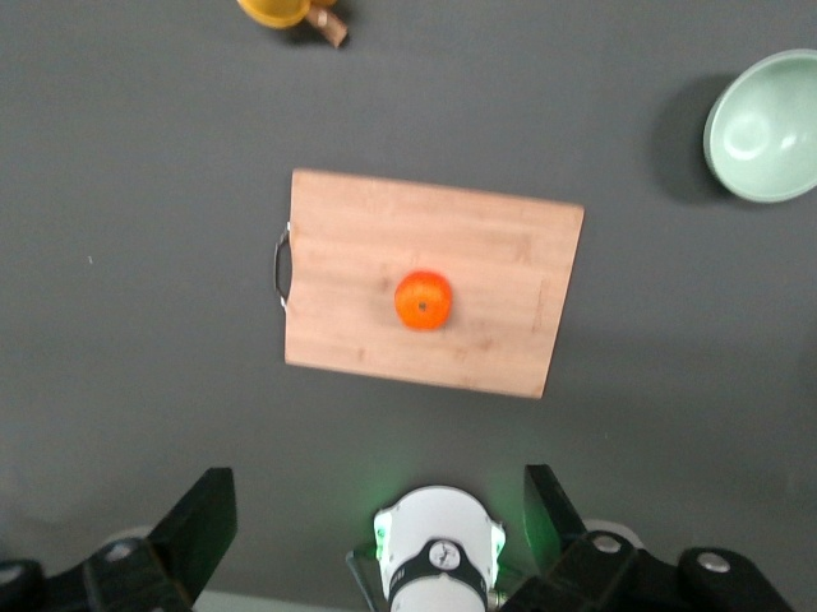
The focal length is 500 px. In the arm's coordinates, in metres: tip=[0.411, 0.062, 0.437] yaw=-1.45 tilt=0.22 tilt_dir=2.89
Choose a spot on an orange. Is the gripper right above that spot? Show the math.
Orange: at (424, 292)
Going straight down, the gripper lands at: (432, 258)
Offset right in the picture ≈ -0.007 m
Offset up in the picture ≈ -0.026 m
Picture right, in the arm's axes = (cos(yaw), sin(yaw)) = (cos(-1.45), sin(-1.45)) = (0.121, -0.993)
Picture up, in the arm's axes = (-sin(yaw), cos(yaw)) = (0.993, 0.121)
Move = offset right × picture right + offset up × picture up = -0.007 × (0.121, -0.993) + (-0.026) × (0.993, 0.121) = (-0.027, 0.004) m
New position = tip + move = (0.411, 0.062) + (-0.027, 0.004) = (0.384, 0.066) m
Length of the move = √((-0.027)² + 0.004²) = 0.027 m
Lined up (within 0.02 m)? 0.027 ≥ 0.02, so no
